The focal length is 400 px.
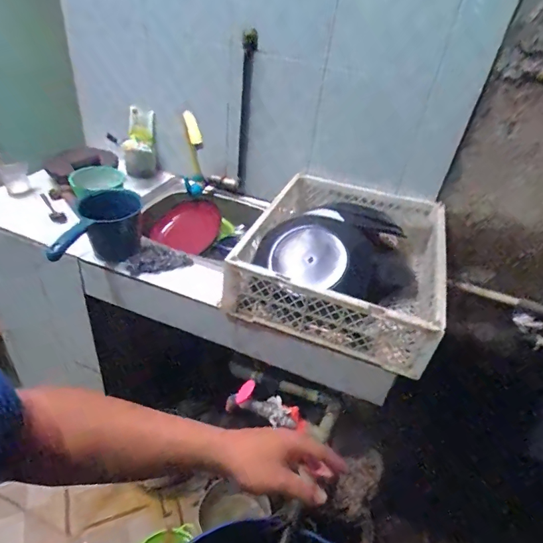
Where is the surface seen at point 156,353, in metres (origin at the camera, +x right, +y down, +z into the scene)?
(-0.271, 0.194, 0.945)

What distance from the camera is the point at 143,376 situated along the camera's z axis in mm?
956

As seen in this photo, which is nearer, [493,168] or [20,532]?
[493,168]

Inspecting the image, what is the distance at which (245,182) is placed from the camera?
1.234 metres

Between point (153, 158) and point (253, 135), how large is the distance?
38.4cm

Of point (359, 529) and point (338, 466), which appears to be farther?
point (359, 529)

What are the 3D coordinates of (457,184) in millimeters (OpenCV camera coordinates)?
(470, -221, 1010)

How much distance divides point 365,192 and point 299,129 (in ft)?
0.842

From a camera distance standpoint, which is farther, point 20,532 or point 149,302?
point 20,532

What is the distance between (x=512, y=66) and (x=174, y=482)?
153.8cm

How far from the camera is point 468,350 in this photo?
1222 mm

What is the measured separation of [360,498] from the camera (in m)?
0.728

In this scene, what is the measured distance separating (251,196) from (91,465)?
3.154ft

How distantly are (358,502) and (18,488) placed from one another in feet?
3.668

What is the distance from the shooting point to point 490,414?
3.932 feet

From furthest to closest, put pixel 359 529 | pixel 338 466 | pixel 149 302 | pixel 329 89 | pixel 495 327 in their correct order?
1. pixel 495 327
2. pixel 329 89
3. pixel 149 302
4. pixel 359 529
5. pixel 338 466

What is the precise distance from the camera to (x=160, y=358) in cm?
94.5

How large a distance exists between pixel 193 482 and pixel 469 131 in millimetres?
1364

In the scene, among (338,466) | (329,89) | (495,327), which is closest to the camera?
(338,466)

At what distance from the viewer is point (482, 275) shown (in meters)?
1.114

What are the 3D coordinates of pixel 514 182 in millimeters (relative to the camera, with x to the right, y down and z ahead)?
(591, -217, 969)

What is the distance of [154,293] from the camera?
89.8cm

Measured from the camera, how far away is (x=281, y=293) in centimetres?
75.3
